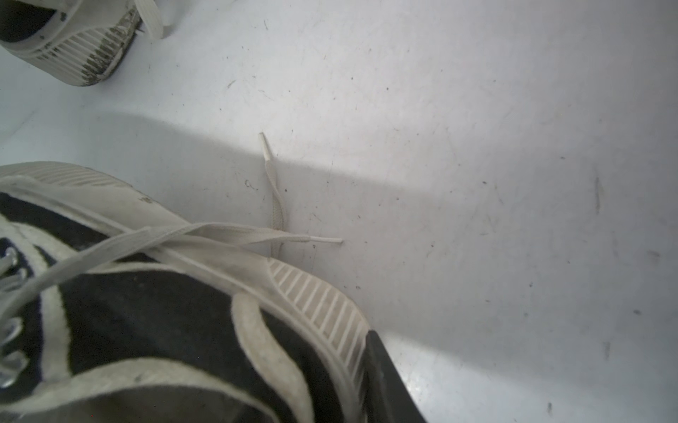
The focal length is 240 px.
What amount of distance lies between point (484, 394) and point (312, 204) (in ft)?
0.39

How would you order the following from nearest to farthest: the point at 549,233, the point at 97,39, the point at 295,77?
1. the point at 549,233
2. the point at 295,77
3. the point at 97,39

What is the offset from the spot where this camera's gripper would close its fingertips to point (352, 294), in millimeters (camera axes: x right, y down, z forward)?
(12, -9, 33)

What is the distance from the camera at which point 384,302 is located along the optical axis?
0.12 m

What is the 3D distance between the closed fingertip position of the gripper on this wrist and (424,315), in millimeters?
51

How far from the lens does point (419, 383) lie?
117 mm

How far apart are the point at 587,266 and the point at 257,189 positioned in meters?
0.16

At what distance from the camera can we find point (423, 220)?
0.12 m

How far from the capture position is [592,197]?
10.1 cm

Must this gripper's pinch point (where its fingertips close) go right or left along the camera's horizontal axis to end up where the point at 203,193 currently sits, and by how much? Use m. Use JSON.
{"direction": "left", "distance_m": 0.084}

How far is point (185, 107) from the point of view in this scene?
165mm

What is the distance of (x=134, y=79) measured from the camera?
0.18 m

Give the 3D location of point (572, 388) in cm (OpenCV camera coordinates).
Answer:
(10.3, 7.0, 10.0)

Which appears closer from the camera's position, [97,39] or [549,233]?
[549,233]

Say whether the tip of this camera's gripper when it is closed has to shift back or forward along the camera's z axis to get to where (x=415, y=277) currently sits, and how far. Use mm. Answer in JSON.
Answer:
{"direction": "forward", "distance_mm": 24}

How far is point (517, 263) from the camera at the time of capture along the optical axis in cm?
10.7

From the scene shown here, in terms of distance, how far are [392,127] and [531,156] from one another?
0.06 metres

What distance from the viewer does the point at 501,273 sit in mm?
109

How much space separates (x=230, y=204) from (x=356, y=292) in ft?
0.30

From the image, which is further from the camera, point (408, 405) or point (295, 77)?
point (295, 77)

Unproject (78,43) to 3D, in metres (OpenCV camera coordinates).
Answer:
(-0.168, -0.105, 0.159)

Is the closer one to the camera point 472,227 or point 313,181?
point 472,227

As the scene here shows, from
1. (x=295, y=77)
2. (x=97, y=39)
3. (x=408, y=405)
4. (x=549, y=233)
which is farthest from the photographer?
(x=97, y=39)

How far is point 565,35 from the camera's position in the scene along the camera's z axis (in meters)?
0.10

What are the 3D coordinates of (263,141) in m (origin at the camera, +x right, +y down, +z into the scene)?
(-0.041, -0.040, 0.146)

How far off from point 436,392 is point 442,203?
0.09 m

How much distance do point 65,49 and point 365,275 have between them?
238 millimetres
